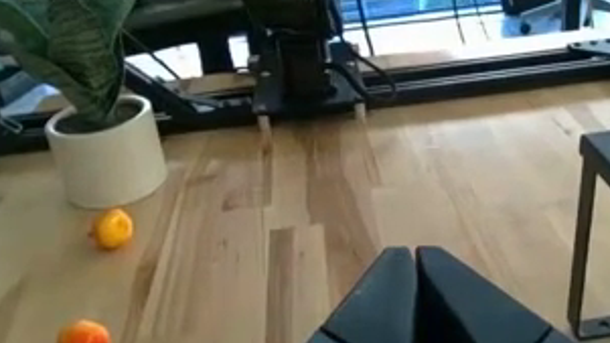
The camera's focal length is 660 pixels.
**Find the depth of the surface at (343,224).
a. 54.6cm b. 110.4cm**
a

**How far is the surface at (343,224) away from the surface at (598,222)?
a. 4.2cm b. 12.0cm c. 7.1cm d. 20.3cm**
d

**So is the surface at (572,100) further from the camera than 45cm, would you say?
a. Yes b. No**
a

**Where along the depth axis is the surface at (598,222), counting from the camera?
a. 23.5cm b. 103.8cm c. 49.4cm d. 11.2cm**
c

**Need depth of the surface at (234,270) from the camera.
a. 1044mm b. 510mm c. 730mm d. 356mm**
b

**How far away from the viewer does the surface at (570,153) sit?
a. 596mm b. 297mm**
a

